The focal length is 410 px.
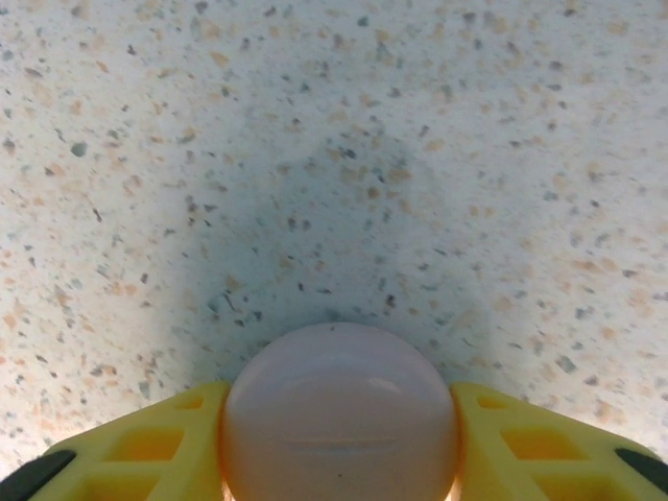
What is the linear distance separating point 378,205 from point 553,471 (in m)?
0.058

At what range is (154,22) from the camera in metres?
0.085

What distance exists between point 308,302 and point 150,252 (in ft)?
0.124

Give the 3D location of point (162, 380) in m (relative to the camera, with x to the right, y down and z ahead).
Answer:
(-0.042, 0.030, 0.098)

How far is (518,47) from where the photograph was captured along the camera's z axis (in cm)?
8.5

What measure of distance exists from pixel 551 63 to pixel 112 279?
0.108 metres

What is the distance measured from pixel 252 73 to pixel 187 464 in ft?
0.245

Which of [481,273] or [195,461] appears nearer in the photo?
[195,461]

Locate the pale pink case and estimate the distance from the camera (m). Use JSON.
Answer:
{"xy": [339, 412], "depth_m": 0.074}

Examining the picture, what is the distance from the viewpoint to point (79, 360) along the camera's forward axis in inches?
3.83

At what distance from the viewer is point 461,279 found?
0.305 feet

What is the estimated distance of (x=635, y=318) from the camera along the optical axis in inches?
3.70

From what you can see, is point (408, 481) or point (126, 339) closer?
point (408, 481)

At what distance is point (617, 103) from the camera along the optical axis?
0.087m

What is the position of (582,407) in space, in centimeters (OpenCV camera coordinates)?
(6.0, 3.7, 9.8)

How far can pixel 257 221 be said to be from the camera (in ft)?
0.300

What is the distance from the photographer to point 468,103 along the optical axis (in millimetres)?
87
